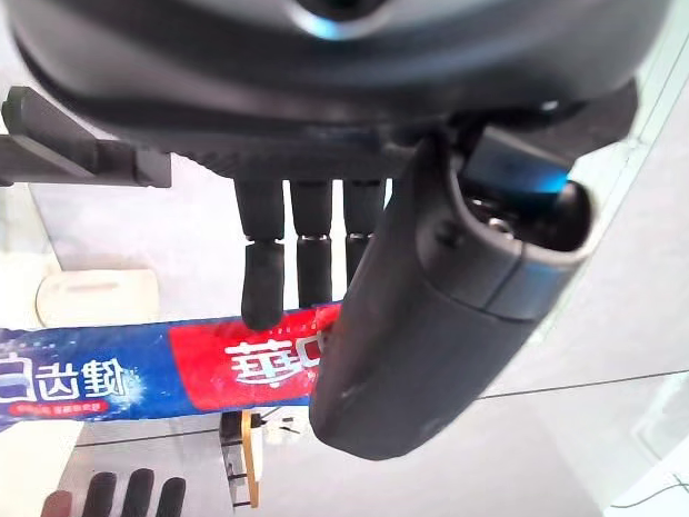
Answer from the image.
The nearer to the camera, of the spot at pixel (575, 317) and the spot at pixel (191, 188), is the spot at pixel (191, 188).
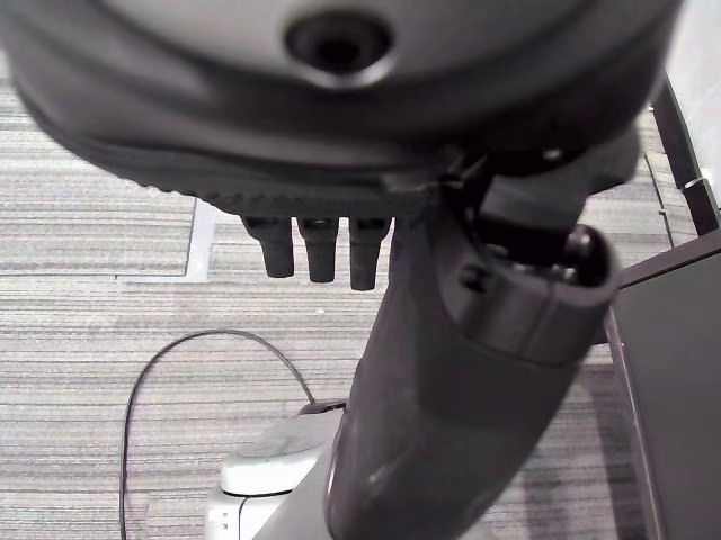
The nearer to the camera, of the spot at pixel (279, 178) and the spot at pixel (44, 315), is the spot at pixel (279, 178).
